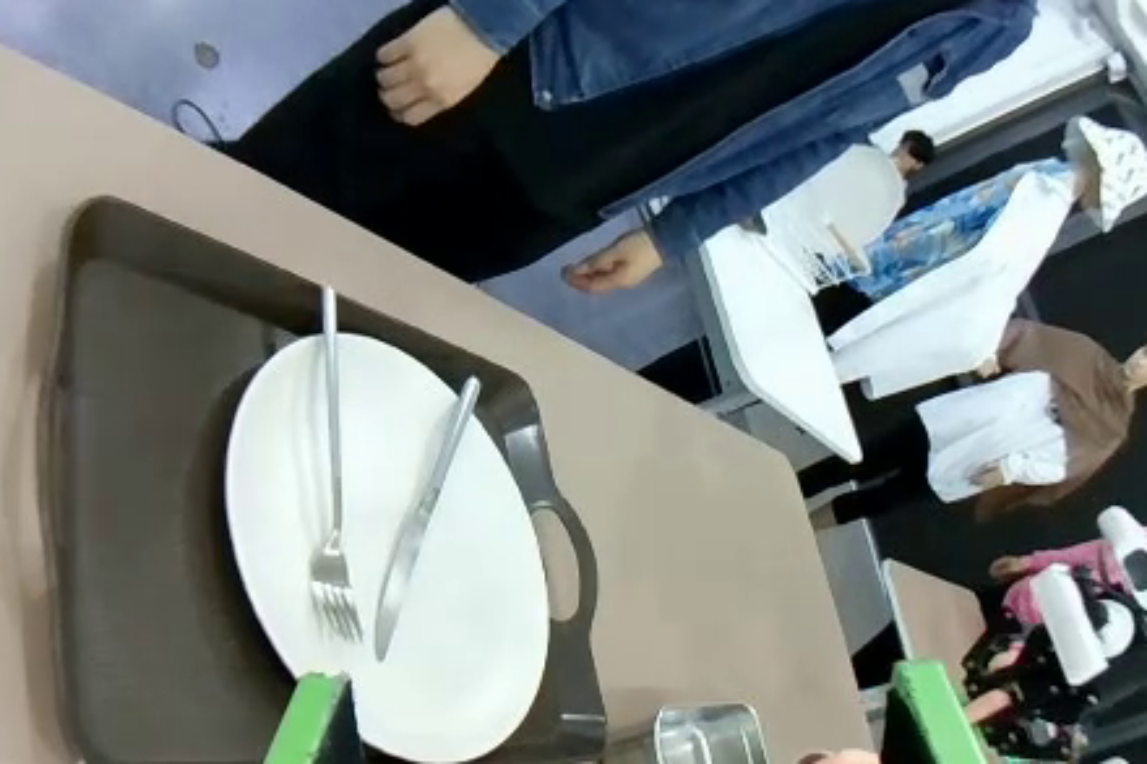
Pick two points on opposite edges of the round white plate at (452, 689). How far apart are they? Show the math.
Real size ≈ 24.9 cm
Edges: (287, 350), (486, 748)
Size in pixels = √((486 − 287)² + (748 − 350)²) = 445 px
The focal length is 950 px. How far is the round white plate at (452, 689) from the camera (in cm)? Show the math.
Distance = focal length × real size ÷ size in pixels = 950 × 24.9 ÷ 445 = 53.2 cm
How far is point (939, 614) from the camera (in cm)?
239.1
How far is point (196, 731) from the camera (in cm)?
38.2
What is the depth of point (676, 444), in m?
0.984
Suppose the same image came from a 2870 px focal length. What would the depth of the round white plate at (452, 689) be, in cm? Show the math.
Distance = focal length × real size ÷ size in pixels = 2870 × 24.9 ÷ 445 = 160.6 cm
